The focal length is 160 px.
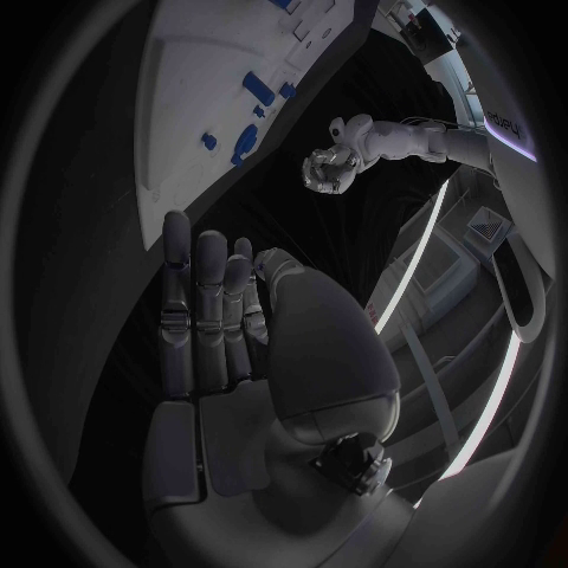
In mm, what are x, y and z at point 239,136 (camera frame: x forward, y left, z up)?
(237, 72, 212)

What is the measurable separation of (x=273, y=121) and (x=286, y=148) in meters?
0.371

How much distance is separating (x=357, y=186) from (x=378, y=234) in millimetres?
428

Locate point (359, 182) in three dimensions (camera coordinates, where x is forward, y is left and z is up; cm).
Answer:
(87.0, -50.9, 51.6)

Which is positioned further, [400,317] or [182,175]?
[400,317]

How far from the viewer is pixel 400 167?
90.6 cm

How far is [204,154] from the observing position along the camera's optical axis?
0.170m

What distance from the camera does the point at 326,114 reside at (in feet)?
1.950

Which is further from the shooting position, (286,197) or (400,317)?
(400,317)

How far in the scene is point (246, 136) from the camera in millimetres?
239

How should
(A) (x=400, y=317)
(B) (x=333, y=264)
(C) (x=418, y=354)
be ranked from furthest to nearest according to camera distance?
1. (A) (x=400, y=317)
2. (C) (x=418, y=354)
3. (B) (x=333, y=264)

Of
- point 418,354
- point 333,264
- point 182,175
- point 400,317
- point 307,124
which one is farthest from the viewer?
point 400,317

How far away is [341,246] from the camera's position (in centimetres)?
97.7

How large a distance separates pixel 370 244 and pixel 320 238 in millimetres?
551

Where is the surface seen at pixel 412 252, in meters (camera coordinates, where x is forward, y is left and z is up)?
(2.383, -2.514, 0.467)

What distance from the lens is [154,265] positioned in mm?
247

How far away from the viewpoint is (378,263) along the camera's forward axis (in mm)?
1252

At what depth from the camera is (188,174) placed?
6.63 inches

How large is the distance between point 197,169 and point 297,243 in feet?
2.120

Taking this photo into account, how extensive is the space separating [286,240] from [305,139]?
1.458ft

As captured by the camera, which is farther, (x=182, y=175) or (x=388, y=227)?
(x=388, y=227)

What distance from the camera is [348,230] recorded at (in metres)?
0.966

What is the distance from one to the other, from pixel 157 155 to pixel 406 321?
8.847 feet
